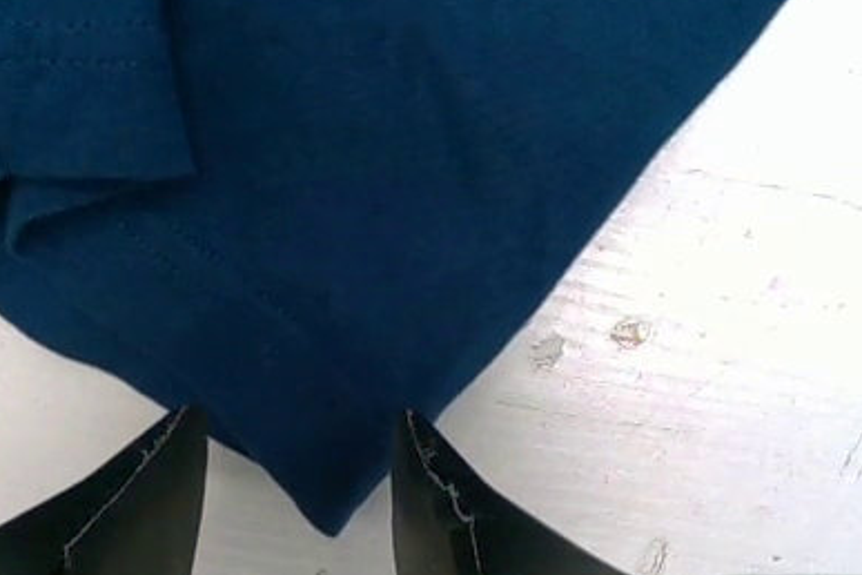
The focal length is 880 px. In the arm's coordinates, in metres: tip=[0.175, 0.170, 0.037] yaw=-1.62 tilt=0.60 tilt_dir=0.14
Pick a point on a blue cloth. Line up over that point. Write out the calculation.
Blue cloth: at (266, 88)
Where the gripper would land: (317, 384)
Offset right in the image ≈ -0.009 m
Offset up in the image ≈ 0.057 m
Image right, in the arm's axes = (cos(yaw), sin(yaw)) = (cos(-1.62), sin(-1.62)) = (-0.049, -0.999)
Image up, in the arm's axes = (-sin(yaw), cos(yaw)) = (0.999, -0.049)
Move = offset right · image right + offset up · image up = -0.009 · (-0.049, -0.999) + 0.057 · (0.999, -0.049) = (0.057, 0.006) m
New position = tip + move = (0.175, 0.170) + (0.057, 0.006) = (0.232, 0.176) m
Distance to move = √(0.057² + 0.006²) = 0.057 m
Already lined up (within 0.02 m)? 0.057 ≥ 0.02, so no
